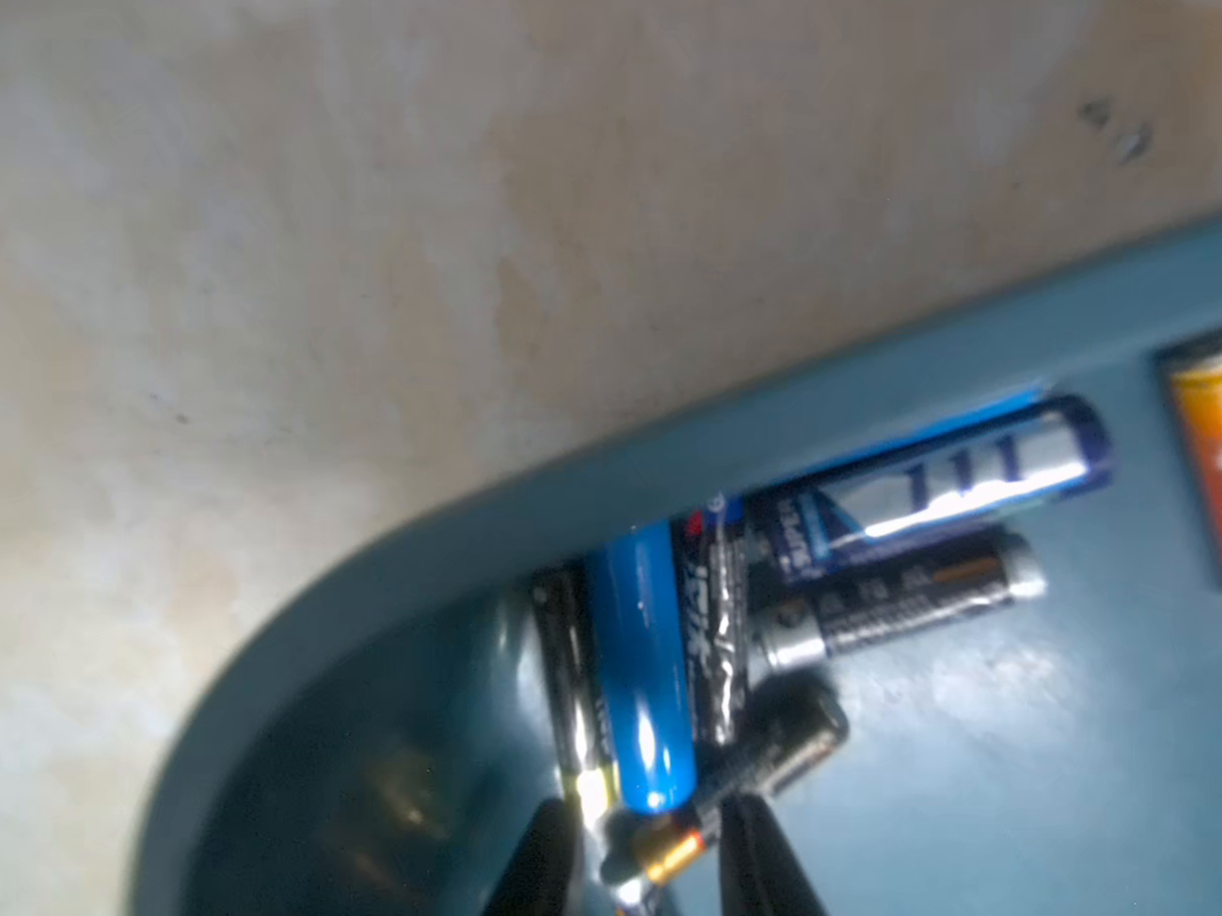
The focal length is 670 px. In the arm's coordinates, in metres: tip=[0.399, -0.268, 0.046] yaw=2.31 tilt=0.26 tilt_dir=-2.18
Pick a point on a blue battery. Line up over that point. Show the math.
Blue battery: at (644, 666)
Going straight down, the gripper lands at: (670, 785)
Gap right in the picture: about -0.004 m
Gap up in the picture: about 0.018 m
Picture right, in the arm's axes = (cos(yaw), sin(yaw)) = (cos(2.31), sin(2.31)) = (-0.674, 0.739)
Picture up, in the arm's axes = (-sin(yaw), cos(yaw)) = (-0.739, -0.674)
Move = gap right * picture right + gap up * picture up = -0.004 * (-0.674, 0.739) + 0.018 * (-0.739, -0.674) = (-0.011, -0.015) m
Goal = tip + move = (0.399, -0.268) + (-0.011, -0.015) = (0.388, -0.283) m
Length of the move = sqrt((-0.011)^2 + (-0.015)^2) = 0.019 m
Already lined up (within 0.02 m)? 0.019 < 0.02, so yes
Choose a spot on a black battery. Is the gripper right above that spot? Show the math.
Black battery: at (779, 750)
Going straight down, the gripper lands at: (670, 785)
Gap right in the picture: about 0.018 m
Gap up in the picture: about 0.000 m
Picture right, in the arm's axes = (cos(yaw), sin(yaw)) = (cos(2.31), sin(2.31)) = (-0.674, 0.739)
Picture up, in the arm's axes = (-sin(yaw), cos(yaw)) = (-0.739, -0.674)
Move = gap right * picture right + gap up * picture up = 0.018 * (-0.674, 0.739) + 0.000 * (-0.739, -0.674) = (-0.012, 0.013) m
Goal = tip + move = (0.399, -0.268) + (-0.012, 0.013) = (0.387, -0.255) m
Length of the move = sqrt((-0.012)^2 + 0.013^2) = 0.018 m
Lined up (within 0.02 m)? 0.018 < 0.02, so yes
